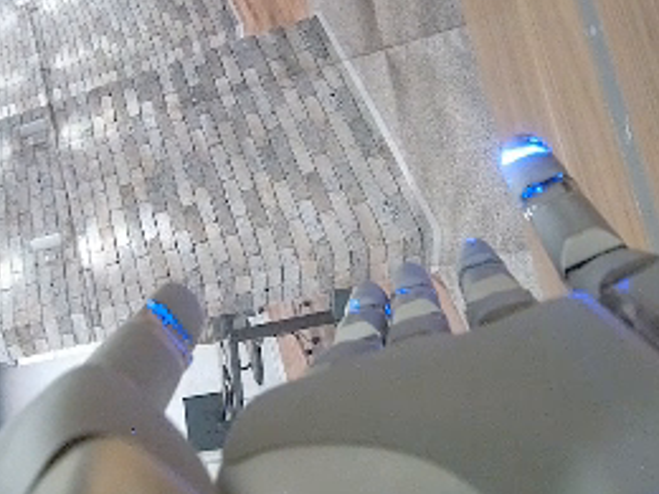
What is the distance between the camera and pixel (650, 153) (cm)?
28.0

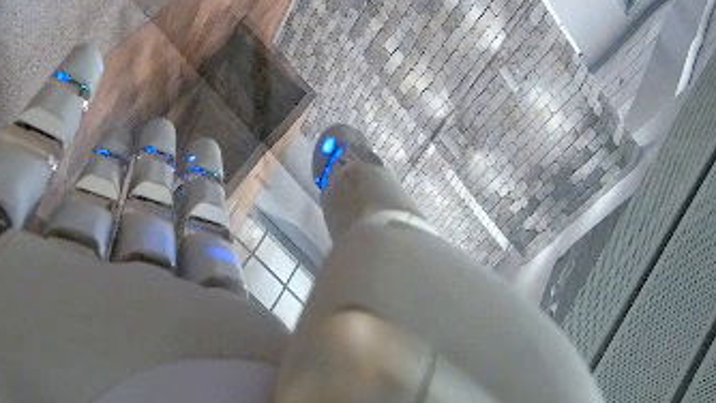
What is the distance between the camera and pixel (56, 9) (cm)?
40.5

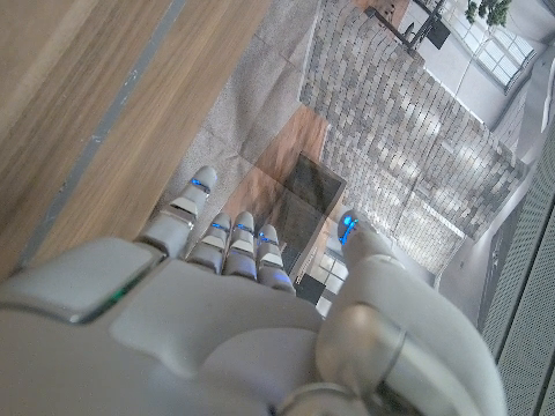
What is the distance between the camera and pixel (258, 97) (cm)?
55.1

